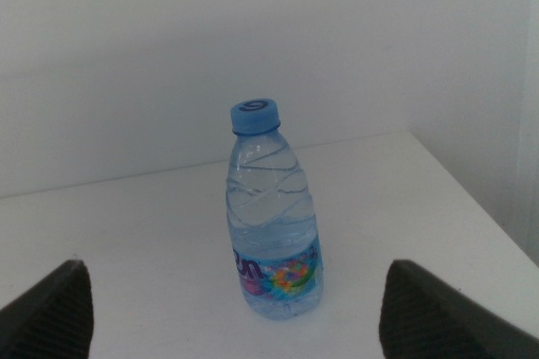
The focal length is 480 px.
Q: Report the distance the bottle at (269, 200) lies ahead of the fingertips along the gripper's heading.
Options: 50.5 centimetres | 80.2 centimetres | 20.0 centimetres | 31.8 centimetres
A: 20.0 centimetres
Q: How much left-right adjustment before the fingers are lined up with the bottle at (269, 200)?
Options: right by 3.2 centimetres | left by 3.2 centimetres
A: right by 3.2 centimetres
